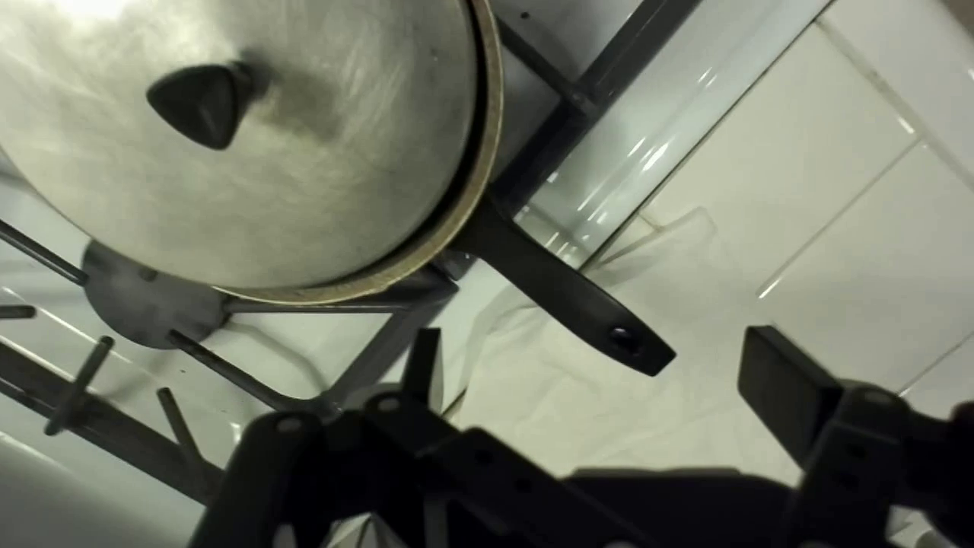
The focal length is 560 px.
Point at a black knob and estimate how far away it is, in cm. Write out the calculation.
Pixel: (202, 103)
Endpoints: (180, 133), (214, 66)
Apparent span = √((214 − 180)² + (133 − 66)²) = 75 px
Real span ≈ 1.9 cm
Distance = focal length × real span / apparent span = 560 × 1.9 / 75 = 14.2 cm
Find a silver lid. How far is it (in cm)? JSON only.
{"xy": [328, 174], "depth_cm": 18.5}
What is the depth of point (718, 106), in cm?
26.7
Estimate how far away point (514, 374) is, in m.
0.315
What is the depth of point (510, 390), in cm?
31.9
